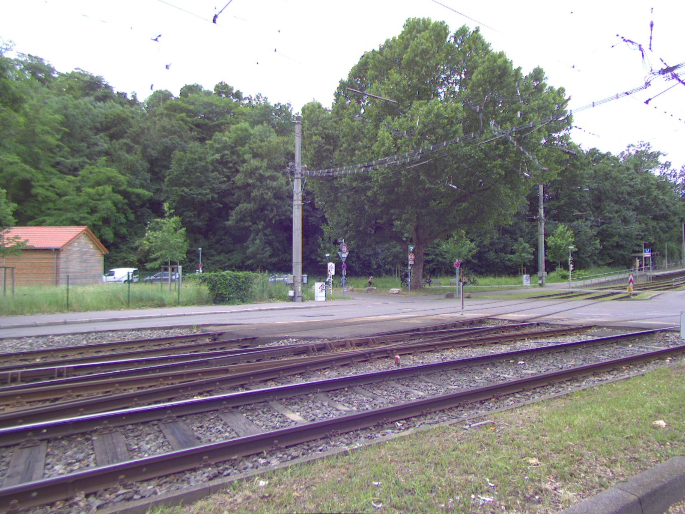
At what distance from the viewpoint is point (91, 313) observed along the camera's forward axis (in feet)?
55.0

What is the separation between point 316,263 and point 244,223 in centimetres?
1071

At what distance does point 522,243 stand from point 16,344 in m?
53.9

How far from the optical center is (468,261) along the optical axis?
61.9 m

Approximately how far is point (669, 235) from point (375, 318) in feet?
288

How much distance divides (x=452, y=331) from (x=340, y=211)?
2990 cm

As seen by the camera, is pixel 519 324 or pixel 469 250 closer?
pixel 519 324

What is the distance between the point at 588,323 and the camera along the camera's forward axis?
1335cm

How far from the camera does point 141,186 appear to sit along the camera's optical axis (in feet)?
169

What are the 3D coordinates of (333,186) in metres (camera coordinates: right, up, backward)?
(-0.87, 6.22, -39.03)

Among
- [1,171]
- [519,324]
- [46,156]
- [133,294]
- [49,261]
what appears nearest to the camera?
[519,324]

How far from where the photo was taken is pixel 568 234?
180ft

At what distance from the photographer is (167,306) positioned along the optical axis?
1977 centimetres

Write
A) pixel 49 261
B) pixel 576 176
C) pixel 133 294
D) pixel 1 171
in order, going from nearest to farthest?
1. pixel 133 294
2. pixel 49 261
3. pixel 1 171
4. pixel 576 176

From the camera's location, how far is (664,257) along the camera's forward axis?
75.9 metres

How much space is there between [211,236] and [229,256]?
3.48 m

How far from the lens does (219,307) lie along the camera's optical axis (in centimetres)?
1984

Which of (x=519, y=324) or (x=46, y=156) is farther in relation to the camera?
(x=46, y=156)

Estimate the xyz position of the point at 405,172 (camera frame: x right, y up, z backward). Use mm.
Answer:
(4275, 5554, -29167)

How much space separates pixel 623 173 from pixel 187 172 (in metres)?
65.0

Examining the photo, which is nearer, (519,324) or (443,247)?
(519,324)

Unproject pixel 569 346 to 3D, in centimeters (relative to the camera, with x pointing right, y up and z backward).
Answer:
(499, -189, -944)

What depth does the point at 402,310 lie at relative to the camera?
54.9 feet
